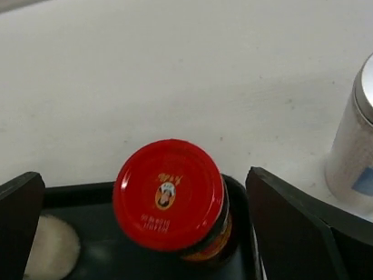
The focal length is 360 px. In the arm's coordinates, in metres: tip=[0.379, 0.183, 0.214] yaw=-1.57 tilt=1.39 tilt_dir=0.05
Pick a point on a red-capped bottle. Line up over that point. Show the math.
Red-capped bottle: pixel (168, 196)
Spot straight below the gripper: (179, 215)
Error right in the image ≈ -0.006 m
Error up in the image ≈ 0.011 m
Image right, in the arm's axes = (cos(yaw), sin(yaw)) = (cos(-1.57), sin(-1.57)) = (0.001, -1.000)
Image up, in the arm's axes = (-sin(yaw), cos(yaw)) = (1.000, 0.001)
Move = error right · image right + error up · image up = -0.006 · (0.001, -1.000) + 0.011 · (1.000, 0.001) = (0.011, 0.006) m
Target = tip + move = (0.379, 0.183) + (0.011, 0.006) = (0.390, 0.189) m
Distance to move = √(0.011² + 0.006²) = 0.013 m
Lined up before moving (within 0.02 m)? 0.013 < 0.02, so yes
